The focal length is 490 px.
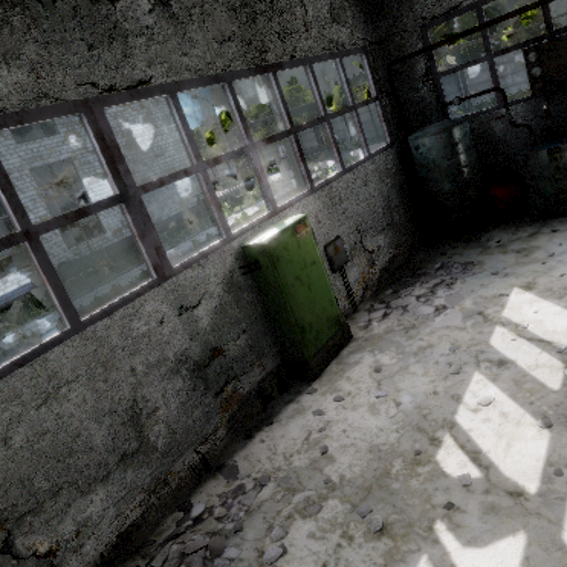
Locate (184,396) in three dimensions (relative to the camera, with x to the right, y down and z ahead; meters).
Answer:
(-1.34, 1.51, 6.69)

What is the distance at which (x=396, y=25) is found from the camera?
39.2 ft

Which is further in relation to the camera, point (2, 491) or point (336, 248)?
point (336, 248)

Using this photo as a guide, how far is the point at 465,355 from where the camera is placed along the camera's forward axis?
7.27 metres

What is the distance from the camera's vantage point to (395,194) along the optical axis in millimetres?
12073

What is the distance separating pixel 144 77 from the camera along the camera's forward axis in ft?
21.6

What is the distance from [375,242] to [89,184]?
2552 centimetres

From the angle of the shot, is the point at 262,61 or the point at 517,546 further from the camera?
the point at 262,61

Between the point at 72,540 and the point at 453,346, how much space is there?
5.66 meters

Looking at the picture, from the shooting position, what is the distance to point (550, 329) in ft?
23.3

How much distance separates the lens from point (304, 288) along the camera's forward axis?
26.8 ft

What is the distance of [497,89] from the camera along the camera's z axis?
433 inches

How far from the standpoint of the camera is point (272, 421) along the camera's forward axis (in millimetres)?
7423

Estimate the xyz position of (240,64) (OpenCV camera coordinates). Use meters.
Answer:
(-0.72, -3.71, 8.09)

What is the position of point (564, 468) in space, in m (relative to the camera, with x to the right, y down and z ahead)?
(2.75, 1.79, 4.86)

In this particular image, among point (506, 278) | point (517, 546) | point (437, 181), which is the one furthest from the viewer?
point (437, 181)

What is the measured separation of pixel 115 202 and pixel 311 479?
418 centimetres

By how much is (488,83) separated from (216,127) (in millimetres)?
31593

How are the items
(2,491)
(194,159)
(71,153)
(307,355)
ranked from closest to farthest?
(2,491), (194,159), (307,355), (71,153)

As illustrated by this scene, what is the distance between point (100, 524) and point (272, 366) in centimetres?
338

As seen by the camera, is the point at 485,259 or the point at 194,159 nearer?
the point at 194,159

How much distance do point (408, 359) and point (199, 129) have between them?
66.2m

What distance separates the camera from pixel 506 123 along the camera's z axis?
11.6 metres
